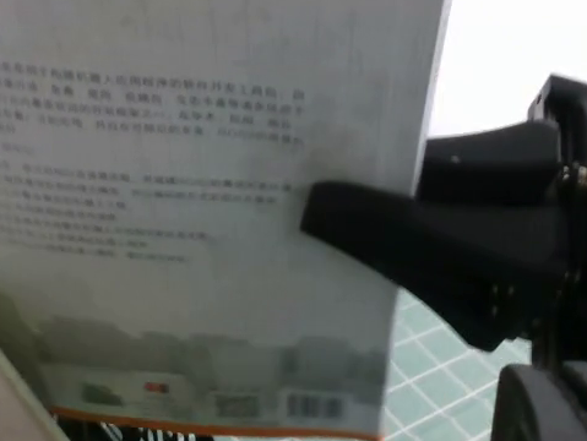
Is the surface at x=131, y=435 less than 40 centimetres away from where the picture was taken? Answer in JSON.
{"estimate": false}
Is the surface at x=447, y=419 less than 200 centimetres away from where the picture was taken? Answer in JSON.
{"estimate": true}
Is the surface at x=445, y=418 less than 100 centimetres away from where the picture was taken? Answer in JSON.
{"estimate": true}
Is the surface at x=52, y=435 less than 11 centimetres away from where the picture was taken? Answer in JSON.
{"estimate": false}
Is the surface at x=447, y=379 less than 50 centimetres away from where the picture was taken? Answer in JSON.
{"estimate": false}
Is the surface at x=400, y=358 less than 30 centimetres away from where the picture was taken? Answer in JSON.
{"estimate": false}
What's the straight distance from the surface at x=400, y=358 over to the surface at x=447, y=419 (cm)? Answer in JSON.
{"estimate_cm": 8.0}
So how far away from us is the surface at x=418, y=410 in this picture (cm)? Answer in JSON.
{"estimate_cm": 69.2}
